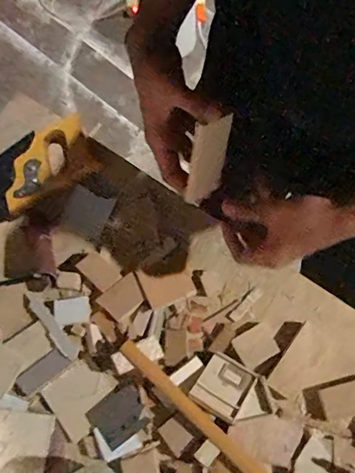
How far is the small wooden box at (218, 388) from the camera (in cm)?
57.9
